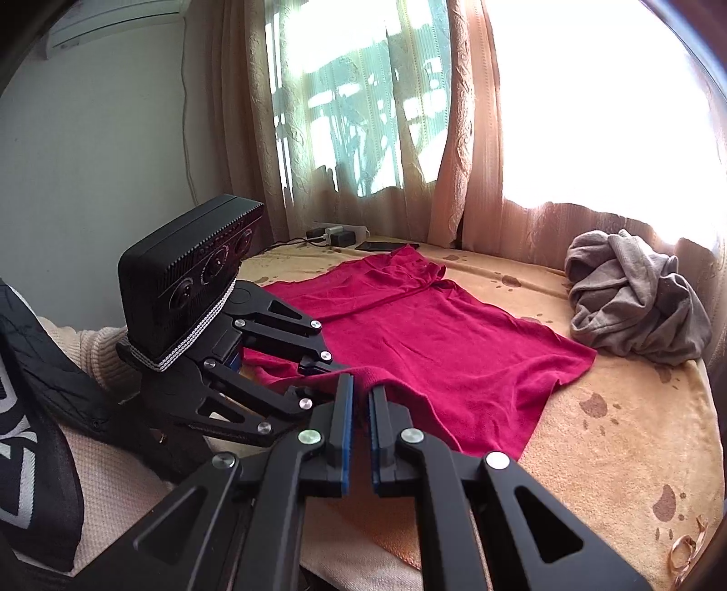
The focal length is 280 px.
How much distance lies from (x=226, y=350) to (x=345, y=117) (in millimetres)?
812

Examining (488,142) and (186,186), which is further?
(186,186)

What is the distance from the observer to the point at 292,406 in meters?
0.132

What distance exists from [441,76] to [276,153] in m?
0.705

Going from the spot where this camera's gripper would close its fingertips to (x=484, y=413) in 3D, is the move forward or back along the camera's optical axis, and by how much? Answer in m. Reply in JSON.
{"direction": "forward", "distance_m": 0.110}

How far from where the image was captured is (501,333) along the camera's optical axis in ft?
1.210

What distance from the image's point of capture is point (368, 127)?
2.270 feet

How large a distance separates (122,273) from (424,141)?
71.6 cm

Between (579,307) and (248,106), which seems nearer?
(579,307)

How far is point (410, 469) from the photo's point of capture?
0.071m

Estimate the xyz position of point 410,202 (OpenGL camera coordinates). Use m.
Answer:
(0.143, 0.293, -0.720)

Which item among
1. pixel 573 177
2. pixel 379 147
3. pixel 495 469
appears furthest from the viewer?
pixel 379 147

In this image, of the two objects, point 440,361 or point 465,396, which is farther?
point 440,361

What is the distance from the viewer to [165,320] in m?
0.101

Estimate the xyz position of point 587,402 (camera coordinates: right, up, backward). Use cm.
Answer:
(26.0, -10.6, -22.5)

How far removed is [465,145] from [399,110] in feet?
0.707

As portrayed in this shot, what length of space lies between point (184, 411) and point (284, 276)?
22.68 inches

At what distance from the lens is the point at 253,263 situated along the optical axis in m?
0.795

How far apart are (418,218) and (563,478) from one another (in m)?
0.708

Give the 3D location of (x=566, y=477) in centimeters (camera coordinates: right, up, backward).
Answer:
(18.6, -15.1, -16.3)

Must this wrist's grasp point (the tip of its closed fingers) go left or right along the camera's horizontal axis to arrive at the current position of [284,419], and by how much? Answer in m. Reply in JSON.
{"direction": "left", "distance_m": 0.038}

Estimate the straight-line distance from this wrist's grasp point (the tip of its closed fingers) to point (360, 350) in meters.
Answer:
0.248

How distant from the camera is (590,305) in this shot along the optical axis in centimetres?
33.4

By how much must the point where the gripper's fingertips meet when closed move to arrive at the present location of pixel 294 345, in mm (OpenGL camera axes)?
(-42, 14, -45)

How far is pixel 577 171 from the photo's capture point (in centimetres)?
40.5

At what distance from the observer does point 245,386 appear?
13.2cm

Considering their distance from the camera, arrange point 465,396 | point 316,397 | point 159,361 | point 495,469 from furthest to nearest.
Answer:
point 465,396 > point 316,397 > point 159,361 > point 495,469
